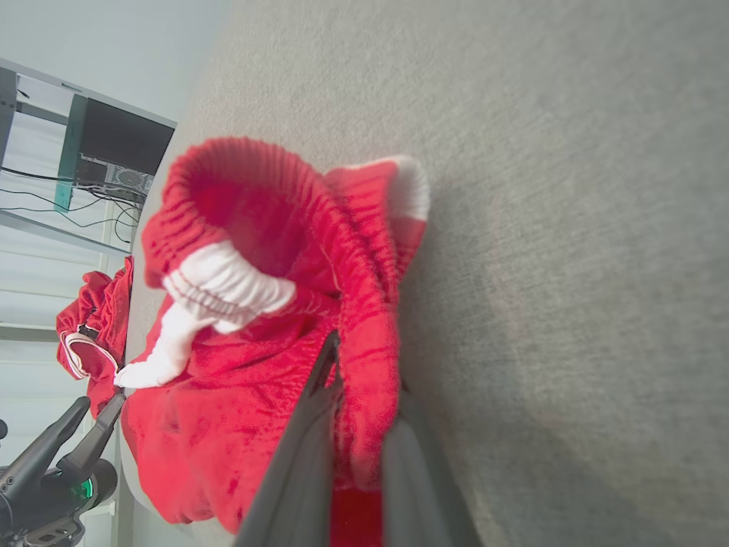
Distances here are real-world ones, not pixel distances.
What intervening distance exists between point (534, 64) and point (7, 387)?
8.892 feet

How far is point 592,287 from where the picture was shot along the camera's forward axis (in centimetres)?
7.7

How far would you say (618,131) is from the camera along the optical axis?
0.076m

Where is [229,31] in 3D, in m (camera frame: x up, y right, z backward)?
(0.196, -0.110, -0.315)

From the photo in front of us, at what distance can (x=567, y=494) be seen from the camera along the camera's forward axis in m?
0.076

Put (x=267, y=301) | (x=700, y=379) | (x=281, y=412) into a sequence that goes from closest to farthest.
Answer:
(x=700, y=379) → (x=267, y=301) → (x=281, y=412)

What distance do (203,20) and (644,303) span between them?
82.5 cm

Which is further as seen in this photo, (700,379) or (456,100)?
(456,100)

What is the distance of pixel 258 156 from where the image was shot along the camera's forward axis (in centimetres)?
8.9

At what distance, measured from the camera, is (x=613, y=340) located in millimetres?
73

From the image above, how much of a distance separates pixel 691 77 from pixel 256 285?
0.094 m

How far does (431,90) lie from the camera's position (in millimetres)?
115

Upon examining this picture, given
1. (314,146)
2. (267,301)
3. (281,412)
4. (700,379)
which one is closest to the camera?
(700,379)

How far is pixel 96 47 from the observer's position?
70.1cm

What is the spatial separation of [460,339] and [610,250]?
0.039m

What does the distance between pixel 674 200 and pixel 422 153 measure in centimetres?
6.4

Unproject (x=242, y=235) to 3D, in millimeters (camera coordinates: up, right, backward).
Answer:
(10, -33, -101)

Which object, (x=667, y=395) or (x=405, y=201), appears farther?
(x=405, y=201)

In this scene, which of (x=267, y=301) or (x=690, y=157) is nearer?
(x=690, y=157)

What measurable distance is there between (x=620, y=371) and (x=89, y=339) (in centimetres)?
59.4

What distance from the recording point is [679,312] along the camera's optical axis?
0.216ft

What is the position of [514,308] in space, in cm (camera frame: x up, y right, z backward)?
(-0.8, 3.5, -8.8)

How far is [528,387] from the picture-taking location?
0.084 meters
